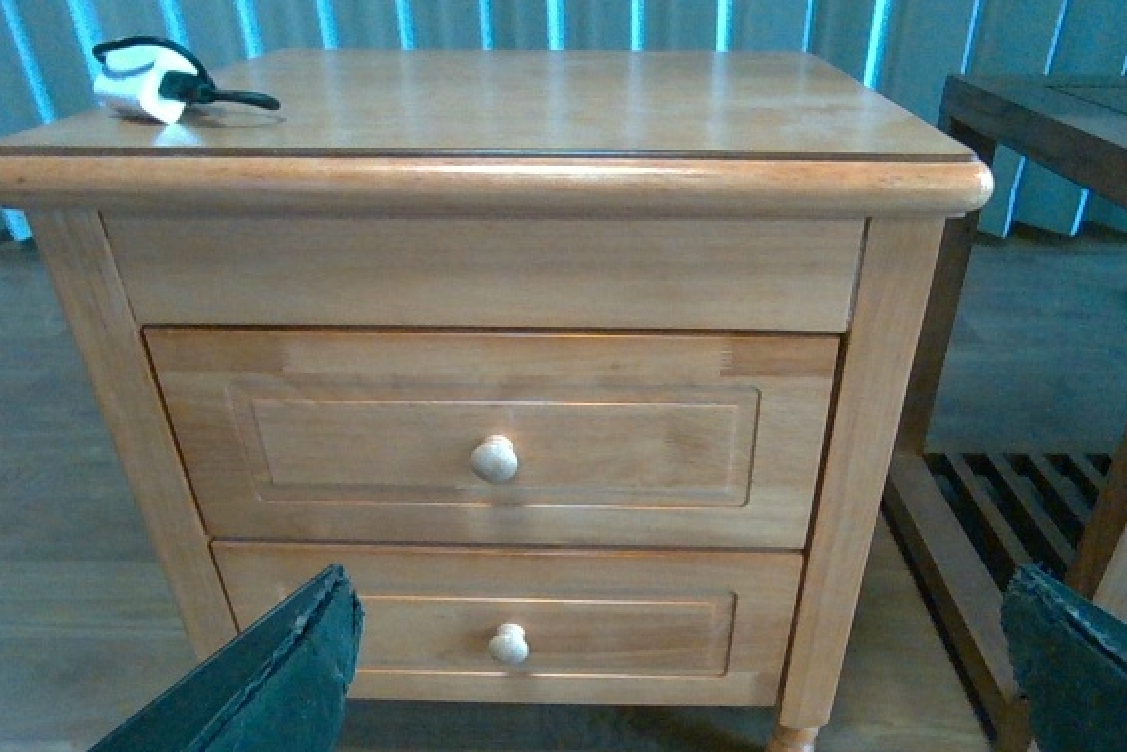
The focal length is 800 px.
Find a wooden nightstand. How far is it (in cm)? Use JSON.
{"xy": [531, 338], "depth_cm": 41.8}
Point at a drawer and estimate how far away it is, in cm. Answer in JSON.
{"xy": [314, 435], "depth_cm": 44.9}
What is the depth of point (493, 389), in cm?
43.2
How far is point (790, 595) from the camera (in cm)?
52.0
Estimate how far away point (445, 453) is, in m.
0.46
